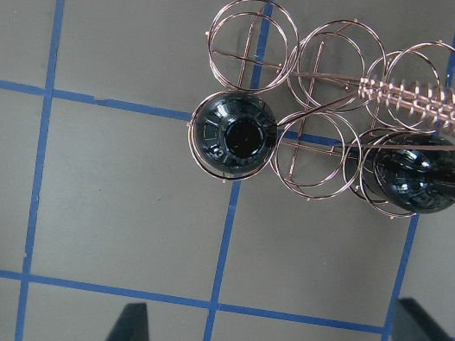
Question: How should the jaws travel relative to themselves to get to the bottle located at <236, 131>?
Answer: left by 1.3 centimetres, up by 6.9 centimetres, forward by 9.0 centimetres

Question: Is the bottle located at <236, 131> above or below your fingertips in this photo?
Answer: above

